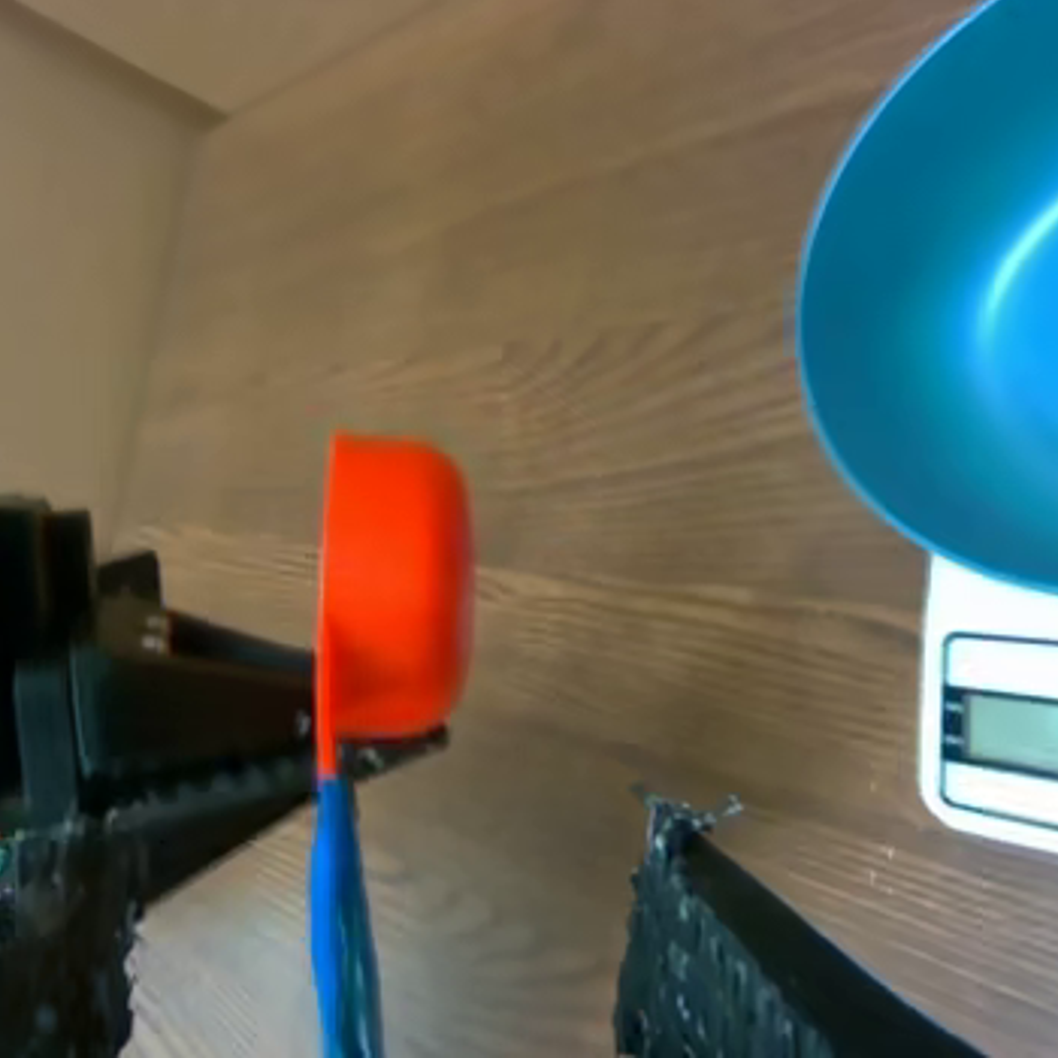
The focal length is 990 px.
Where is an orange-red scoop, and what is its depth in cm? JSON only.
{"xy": [397, 560], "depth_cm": 18.4}
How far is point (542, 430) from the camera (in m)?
0.498
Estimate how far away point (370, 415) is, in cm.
61.6
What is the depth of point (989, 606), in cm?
30.5
